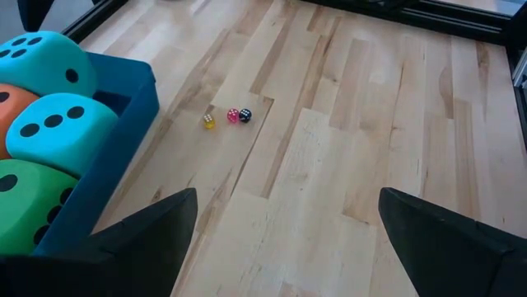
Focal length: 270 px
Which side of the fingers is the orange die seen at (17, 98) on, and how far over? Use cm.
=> Just about 28.1 cm left.
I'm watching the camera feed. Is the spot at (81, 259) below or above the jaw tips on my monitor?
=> In the picture, the spot at (81, 259) is below the jaw tips.
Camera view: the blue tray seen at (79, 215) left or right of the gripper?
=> The answer is left.
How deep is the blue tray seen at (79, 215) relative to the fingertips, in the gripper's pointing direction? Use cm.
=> About 13.3 cm along the axis.
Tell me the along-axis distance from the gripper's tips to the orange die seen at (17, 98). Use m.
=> Roughly 0.192 m.
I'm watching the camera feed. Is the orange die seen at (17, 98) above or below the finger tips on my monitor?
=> The orange die seen at (17, 98) appears above the finger tips in the photo.
